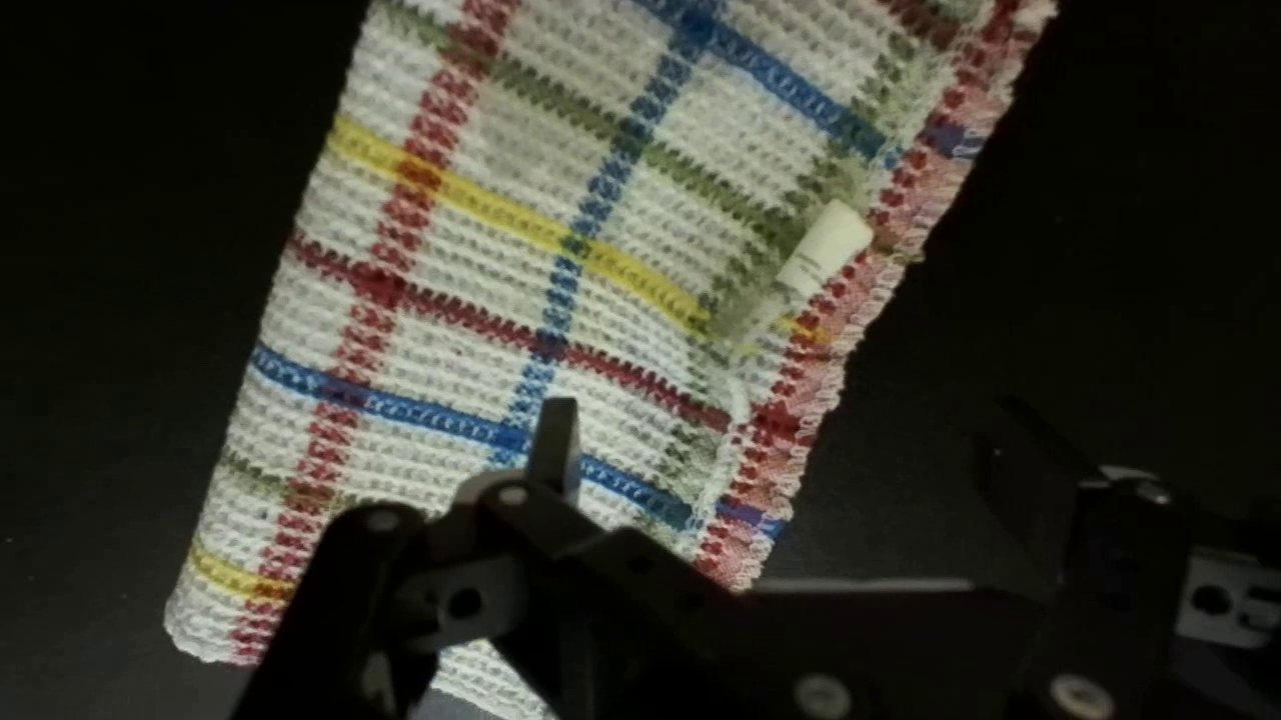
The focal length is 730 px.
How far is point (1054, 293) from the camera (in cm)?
19.2
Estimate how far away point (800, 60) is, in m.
0.178
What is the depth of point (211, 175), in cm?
18.7
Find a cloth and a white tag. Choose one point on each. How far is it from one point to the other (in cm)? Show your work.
Cloth: pixel (588, 156), depth ≈ 18.3 cm
White tag: pixel (838, 236), depth ≈ 18.7 cm
Offset across the image ≈ 6.6 cm
Depth offset = 18.7 - 18.3 = 0.4 cm
Distance = sqrt(offset across the image^2 + depth offset^2) = sqrt(6.6^2 + 0.4^2) = 6.6 cm
